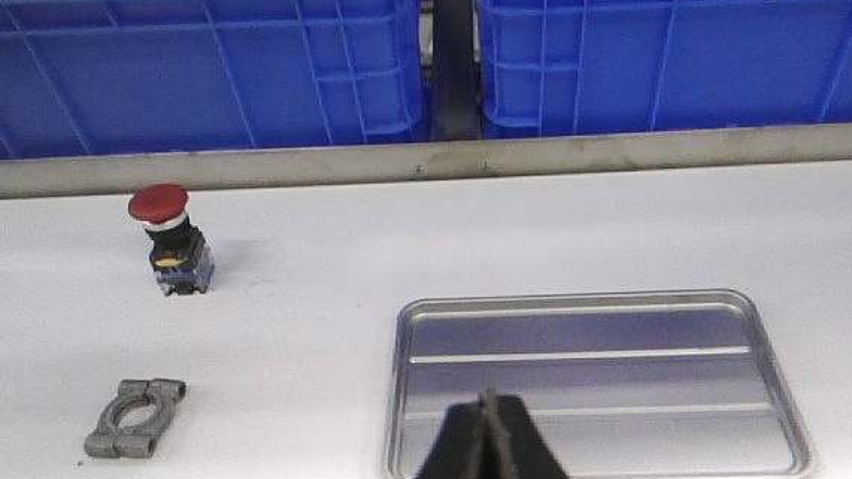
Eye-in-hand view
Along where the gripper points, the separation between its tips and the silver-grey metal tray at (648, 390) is 29.0 cm.
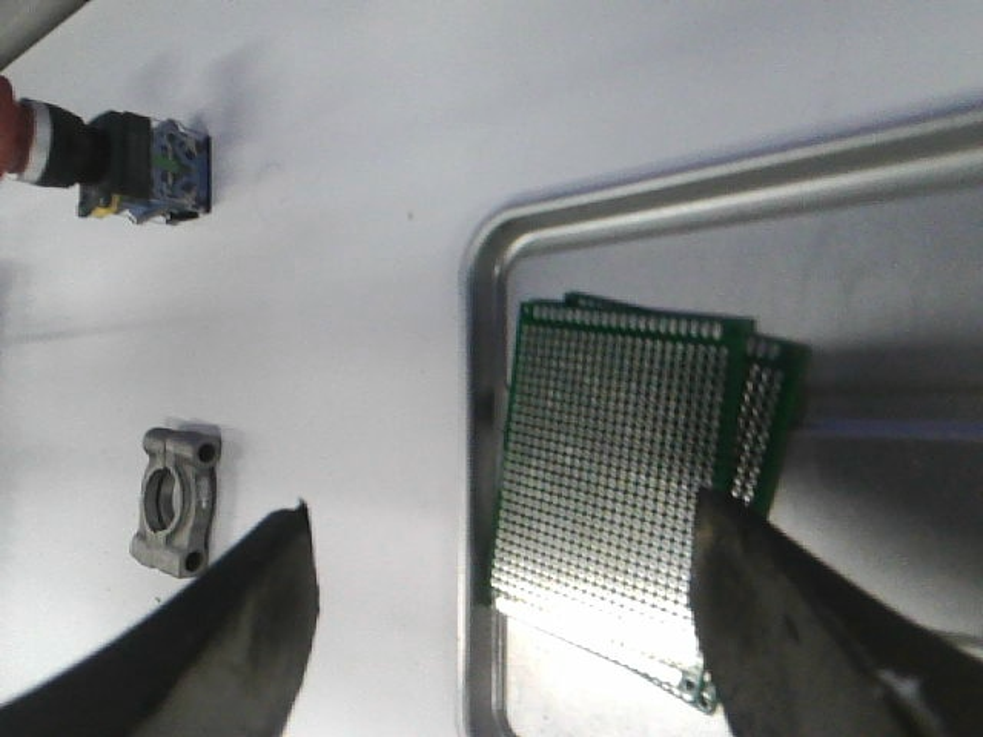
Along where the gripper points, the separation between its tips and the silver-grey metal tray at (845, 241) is 5.4 cm.
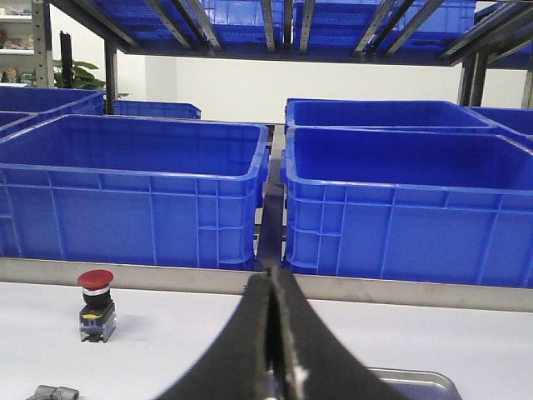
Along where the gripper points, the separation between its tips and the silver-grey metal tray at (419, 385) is 22.9 cm.
